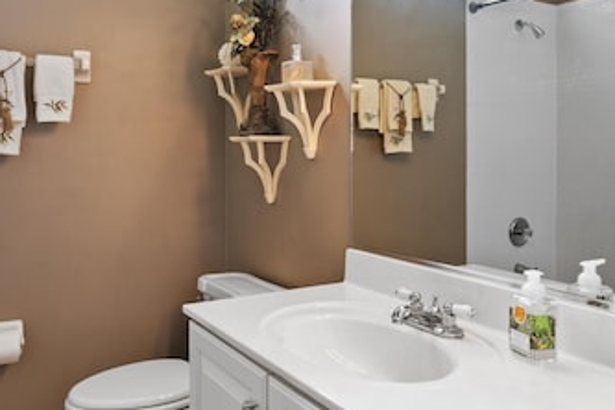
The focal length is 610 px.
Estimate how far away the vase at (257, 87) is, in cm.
231.1
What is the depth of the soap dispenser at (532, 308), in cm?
124.4
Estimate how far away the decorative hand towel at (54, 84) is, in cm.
226.4
